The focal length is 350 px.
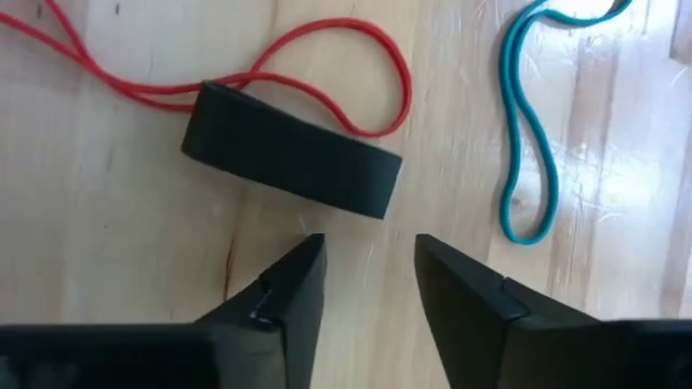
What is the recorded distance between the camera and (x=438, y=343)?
0.090m

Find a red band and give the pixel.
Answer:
[346, 65]

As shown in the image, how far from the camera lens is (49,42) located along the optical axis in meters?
0.082

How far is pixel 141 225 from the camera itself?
0.092 m

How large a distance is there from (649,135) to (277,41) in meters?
0.169

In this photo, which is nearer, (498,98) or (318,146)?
(318,146)

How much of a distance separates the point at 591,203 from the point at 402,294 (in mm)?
95

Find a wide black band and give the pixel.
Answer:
(289, 151)

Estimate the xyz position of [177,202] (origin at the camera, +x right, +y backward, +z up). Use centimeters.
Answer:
(-4.5, -9.5, -0.3)

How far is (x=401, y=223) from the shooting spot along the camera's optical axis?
11.9 centimetres

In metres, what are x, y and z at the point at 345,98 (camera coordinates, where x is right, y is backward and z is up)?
(0.000, -0.109, 0.029)

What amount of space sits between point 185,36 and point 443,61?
80 mm

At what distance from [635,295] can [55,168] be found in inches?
9.02

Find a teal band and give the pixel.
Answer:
(531, 141)

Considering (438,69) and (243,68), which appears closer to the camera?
(243,68)

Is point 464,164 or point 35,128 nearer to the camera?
point 35,128

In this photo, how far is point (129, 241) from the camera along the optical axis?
92 mm

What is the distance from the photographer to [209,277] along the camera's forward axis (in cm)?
9.9

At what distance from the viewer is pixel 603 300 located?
0.518 ft

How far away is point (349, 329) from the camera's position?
116 millimetres
